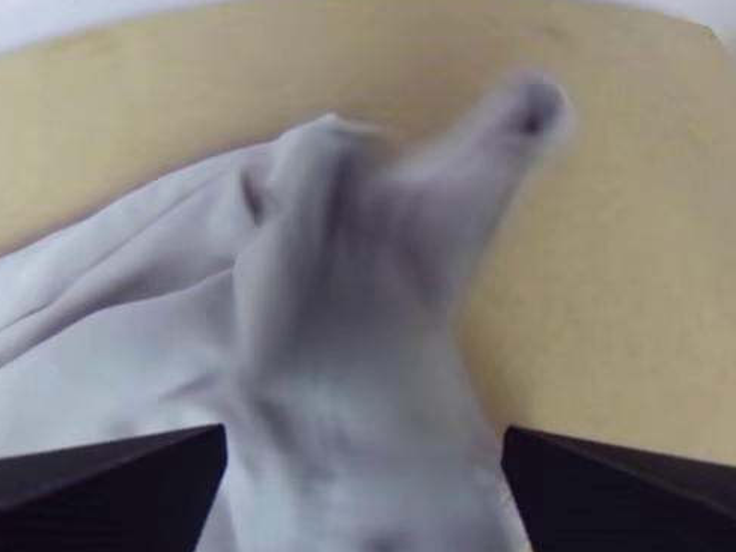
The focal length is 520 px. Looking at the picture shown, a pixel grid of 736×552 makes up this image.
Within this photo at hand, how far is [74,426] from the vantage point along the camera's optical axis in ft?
0.56

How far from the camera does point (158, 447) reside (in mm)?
78

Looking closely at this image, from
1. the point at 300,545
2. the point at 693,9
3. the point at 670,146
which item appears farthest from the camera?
the point at 693,9

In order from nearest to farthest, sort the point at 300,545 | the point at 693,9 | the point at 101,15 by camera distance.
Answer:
the point at 300,545, the point at 101,15, the point at 693,9

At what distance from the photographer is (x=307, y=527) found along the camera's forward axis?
18.3 cm

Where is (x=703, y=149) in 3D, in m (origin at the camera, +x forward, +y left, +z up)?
(0.346, -0.268, 0.105)

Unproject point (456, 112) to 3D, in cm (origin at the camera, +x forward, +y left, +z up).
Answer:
(27.1, -4.8, 9.0)

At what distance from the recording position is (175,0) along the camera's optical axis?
26.3 centimetres

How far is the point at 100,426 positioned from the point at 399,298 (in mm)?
135

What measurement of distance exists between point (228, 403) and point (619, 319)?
20.4 cm

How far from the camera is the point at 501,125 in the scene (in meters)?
0.28

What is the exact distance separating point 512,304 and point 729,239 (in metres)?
0.22

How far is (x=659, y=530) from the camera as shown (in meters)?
0.06

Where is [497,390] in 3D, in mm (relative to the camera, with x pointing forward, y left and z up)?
(224, -58, -51)

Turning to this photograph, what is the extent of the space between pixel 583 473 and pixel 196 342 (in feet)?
0.51

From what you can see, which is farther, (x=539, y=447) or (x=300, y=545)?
(x=300, y=545)

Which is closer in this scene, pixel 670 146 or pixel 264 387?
pixel 264 387

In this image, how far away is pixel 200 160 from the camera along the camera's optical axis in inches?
8.64

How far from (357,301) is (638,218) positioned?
0.19 meters

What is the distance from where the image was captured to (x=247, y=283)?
8.18 inches

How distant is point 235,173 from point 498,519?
192mm

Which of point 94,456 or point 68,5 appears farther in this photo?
point 68,5

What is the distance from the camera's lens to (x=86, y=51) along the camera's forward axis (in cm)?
22.1
